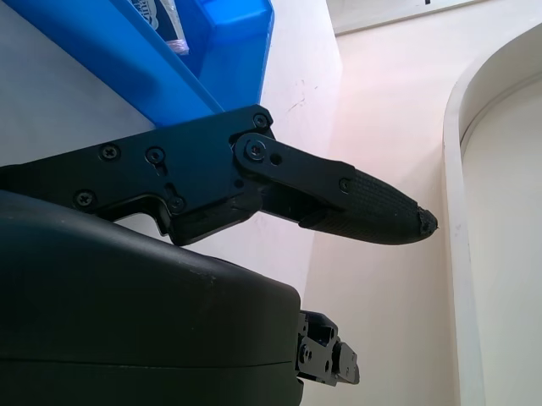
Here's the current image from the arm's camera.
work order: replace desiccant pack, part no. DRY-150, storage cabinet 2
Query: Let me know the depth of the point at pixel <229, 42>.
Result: 334mm
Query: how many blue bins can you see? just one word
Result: one
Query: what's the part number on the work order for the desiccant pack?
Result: it's DRY-150
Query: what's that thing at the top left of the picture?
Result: it's a blue plastic bin or tray with something inside it.
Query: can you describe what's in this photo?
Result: a black robot gripper with a ridged finger reaches over a pale surface, with a blue plastic bin at the top left and a white curved edge on the right.
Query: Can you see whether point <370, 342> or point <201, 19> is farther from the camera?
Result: point <370, 342>
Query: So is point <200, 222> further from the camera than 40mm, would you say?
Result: yep
